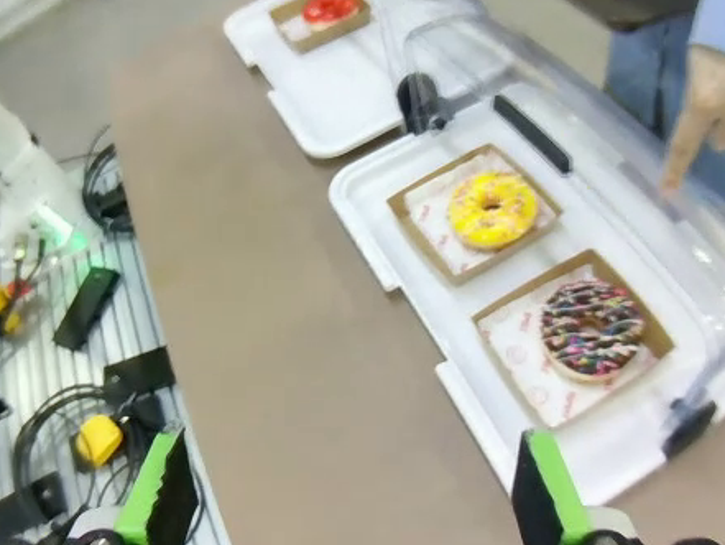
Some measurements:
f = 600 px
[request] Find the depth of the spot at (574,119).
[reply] Around 45.3 cm
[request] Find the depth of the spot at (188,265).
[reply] Around 70.1 cm
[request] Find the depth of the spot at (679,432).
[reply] Around 41.3 cm
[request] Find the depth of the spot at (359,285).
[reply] Around 62.9 cm
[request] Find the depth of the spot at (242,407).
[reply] Around 58.1 cm
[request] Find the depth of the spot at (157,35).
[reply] Around 276.9 cm
